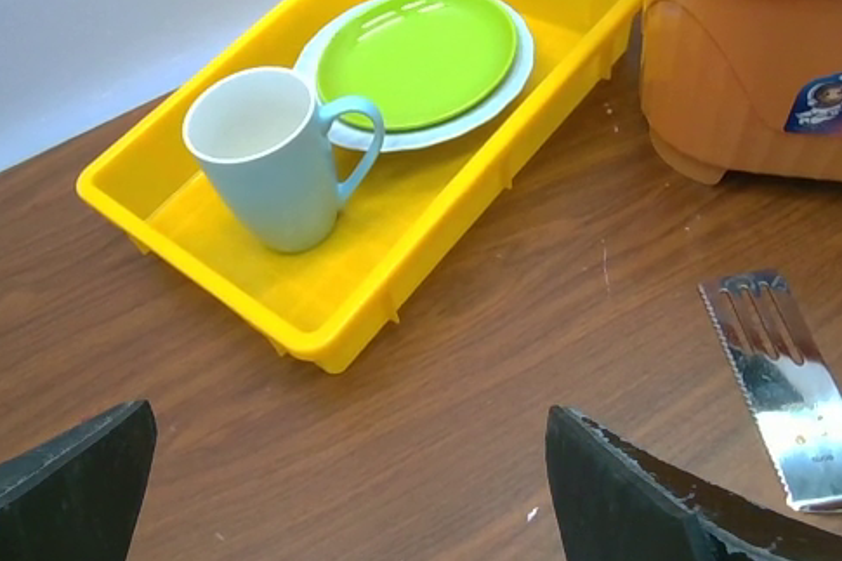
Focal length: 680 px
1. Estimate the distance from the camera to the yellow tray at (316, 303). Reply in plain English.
The camera sees the yellow tray at a depth of 17.6 inches.
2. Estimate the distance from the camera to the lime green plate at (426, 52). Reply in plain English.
The camera sees the lime green plate at a depth of 19.7 inches.
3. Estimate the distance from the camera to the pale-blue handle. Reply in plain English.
The camera sees the pale-blue handle at a depth of 15.8 inches.
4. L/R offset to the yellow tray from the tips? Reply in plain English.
To line the gripper up with the yellow tray, it needs to move 1.4 inches left.
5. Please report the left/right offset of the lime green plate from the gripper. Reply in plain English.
For the fingers to line up with the lime green plate, the hand should shift 1.7 inches right.
